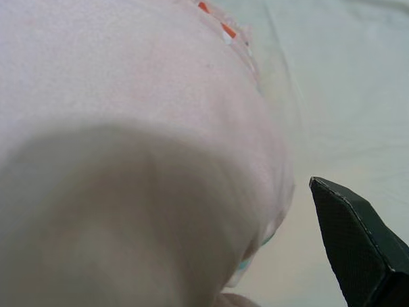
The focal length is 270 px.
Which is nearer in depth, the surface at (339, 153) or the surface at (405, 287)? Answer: the surface at (405, 287)
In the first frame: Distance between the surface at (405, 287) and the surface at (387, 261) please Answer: 0.6 centimetres
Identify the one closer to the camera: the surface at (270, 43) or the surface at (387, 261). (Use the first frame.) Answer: the surface at (387, 261)
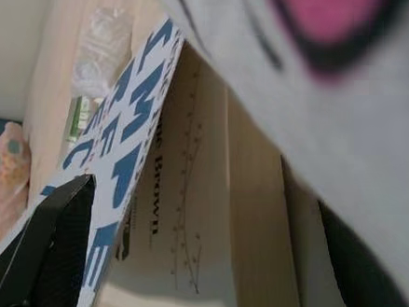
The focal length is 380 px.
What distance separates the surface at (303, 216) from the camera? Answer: 10.7 centimetres
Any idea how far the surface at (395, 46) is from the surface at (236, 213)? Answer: 5.6 centimetres
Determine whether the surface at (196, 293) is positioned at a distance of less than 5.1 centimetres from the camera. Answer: no
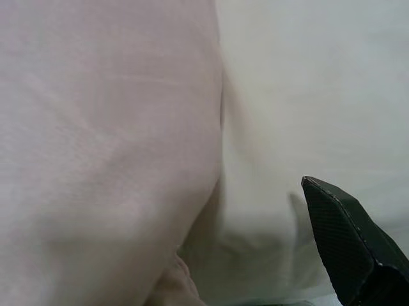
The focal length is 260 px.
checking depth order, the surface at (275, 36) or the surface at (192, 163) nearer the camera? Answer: the surface at (192, 163)
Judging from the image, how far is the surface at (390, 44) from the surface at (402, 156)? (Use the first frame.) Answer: 20.6 centimetres
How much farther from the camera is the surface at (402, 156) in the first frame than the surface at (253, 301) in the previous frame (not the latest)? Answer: 23.8 centimetres
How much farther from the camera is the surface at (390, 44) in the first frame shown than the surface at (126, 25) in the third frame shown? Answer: 33.3 centimetres
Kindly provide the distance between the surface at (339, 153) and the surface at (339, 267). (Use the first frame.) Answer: 30.3 centimetres
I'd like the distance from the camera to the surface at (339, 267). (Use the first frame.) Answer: 8.9 centimetres
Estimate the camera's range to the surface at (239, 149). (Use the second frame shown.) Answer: 10.8 centimetres
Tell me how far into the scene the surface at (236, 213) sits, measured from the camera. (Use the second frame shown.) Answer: 10.2 centimetres
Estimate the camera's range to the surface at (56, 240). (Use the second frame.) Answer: 7.9 centimetres
